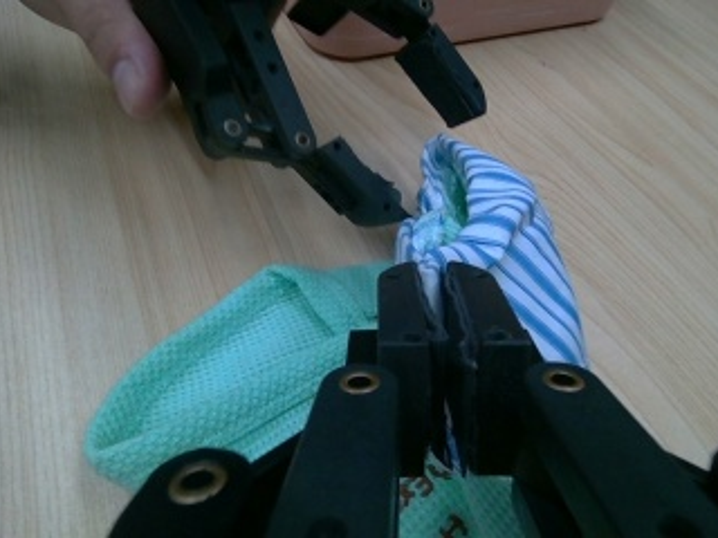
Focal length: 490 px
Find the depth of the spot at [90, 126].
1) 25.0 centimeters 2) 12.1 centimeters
1
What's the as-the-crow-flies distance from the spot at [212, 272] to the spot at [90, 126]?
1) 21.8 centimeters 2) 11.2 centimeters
2
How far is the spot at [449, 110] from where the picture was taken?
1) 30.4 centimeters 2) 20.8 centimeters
2
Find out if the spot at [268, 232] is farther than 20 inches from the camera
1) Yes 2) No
2
